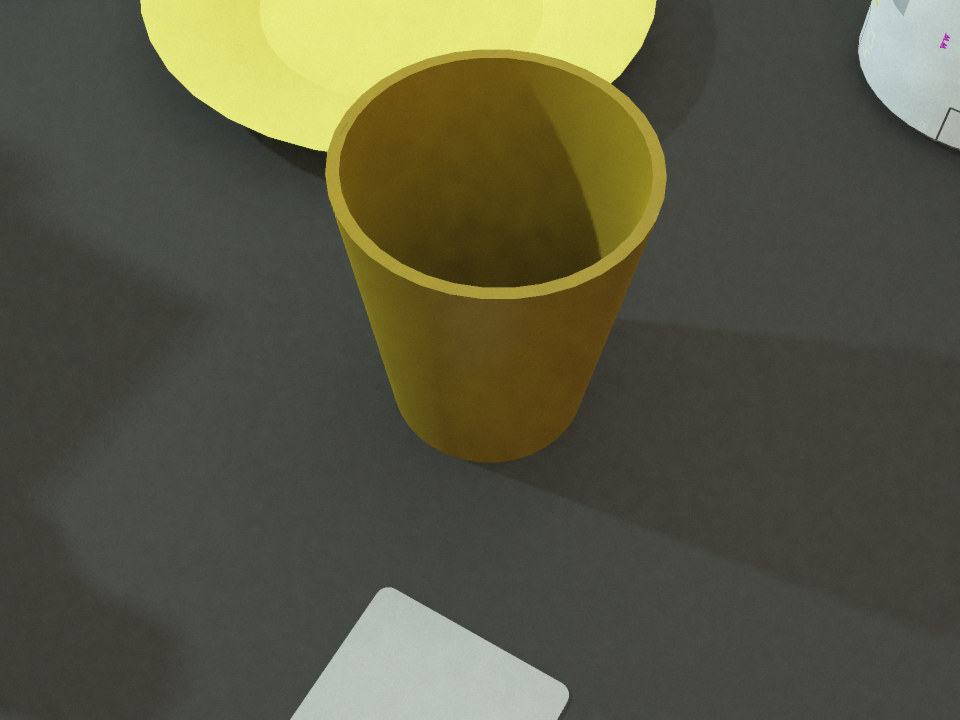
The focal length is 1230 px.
measured distance the point at [309, 36] to the cup near [493, 215] (centimetres):
13.1
distance from camera to the cup near [493, 215] (centimetres):
33.0
depth reading for the point at [603, 201] (centimetres):
30.5
farther one between the point at [510, 393] and the point at [903, 84]:
point at [903, 84]
the point at [309, 36] depth from viewpoint (centimetres):
42.0
